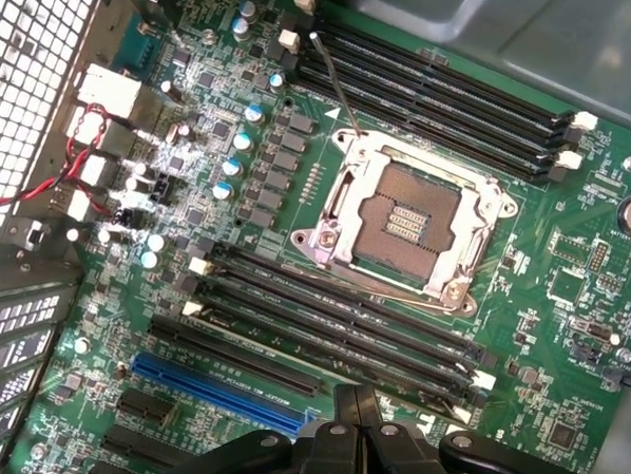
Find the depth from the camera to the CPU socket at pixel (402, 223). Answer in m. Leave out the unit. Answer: 0.215
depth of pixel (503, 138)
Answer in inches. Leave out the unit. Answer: 8.3
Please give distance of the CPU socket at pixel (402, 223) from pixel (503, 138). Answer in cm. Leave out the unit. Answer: 6.7
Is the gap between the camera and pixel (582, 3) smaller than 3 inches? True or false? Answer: False.
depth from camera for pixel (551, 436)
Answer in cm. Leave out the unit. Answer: 21.5
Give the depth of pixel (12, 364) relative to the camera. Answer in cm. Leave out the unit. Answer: 18.7
